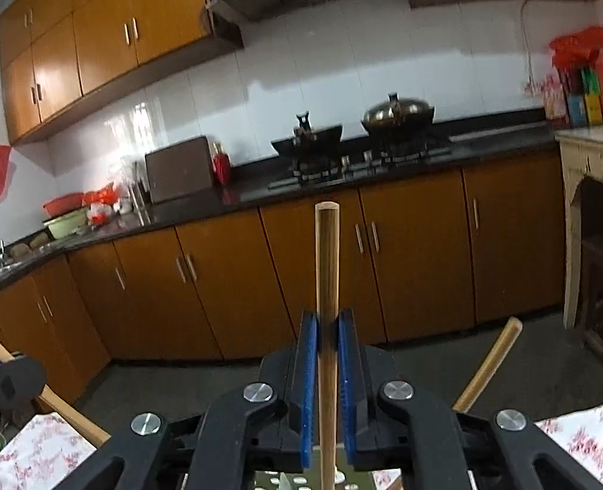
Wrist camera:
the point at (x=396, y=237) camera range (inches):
51.2
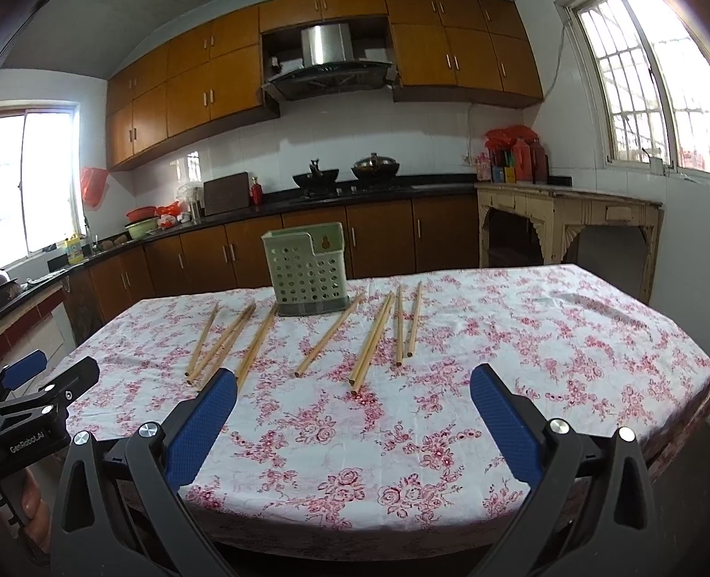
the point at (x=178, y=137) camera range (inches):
63.2
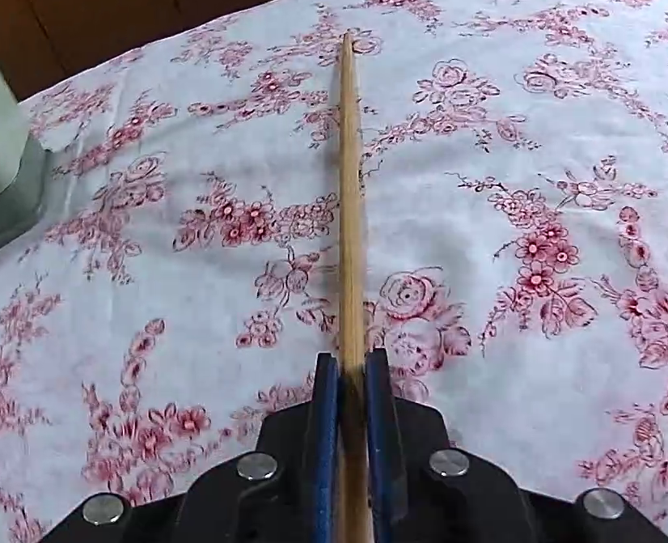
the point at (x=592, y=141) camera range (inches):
6.7
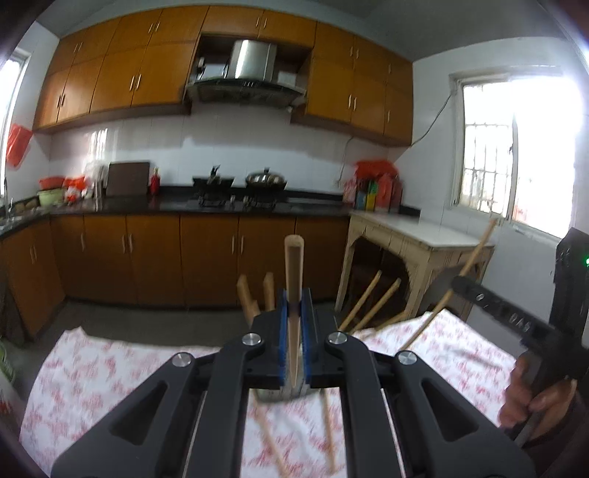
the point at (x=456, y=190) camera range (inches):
59.1
